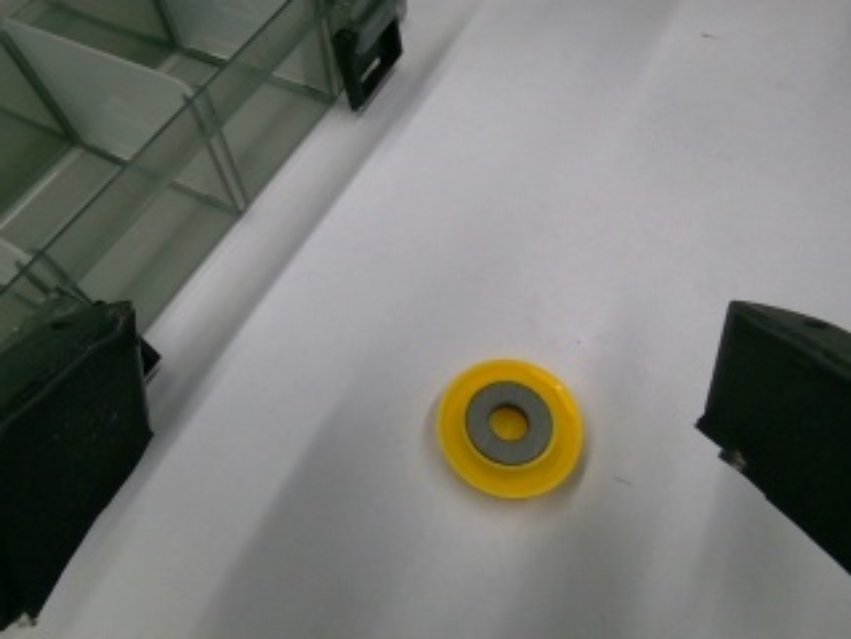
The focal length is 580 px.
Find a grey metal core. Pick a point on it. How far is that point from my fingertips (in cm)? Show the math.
Where the fingertips would meet: at (436, 330), depth ≈ 11.2 cm
Grey metal core: at (503, 392), depth ≈ 12.1 cm
Ahead = object depth − fingertip depth = 12.1 − 11.2 = 0.9 cm
Right of the fingertips ≈ 1.5 cm
Down from the fingertips ≈ 1.3 cm
Distance = √(ahead² + right² + down²) = √(0.9² + 1.5² + 1.3²) = 2.2 cm
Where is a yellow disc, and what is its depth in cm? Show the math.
Pixel: (511, 483)
Opposite edges: (437, 428), (581, 428)
Apparent span = 581 − 437 = 144 px
Actual span ≈ 2.9 cm
Distance from the camera = focal length × actual span ÷ apparent span = 580 × 2.9 ÷ 144 = 11.7 cm
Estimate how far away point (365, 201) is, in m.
0.16
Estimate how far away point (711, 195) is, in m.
0.15
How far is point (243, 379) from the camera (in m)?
0.14
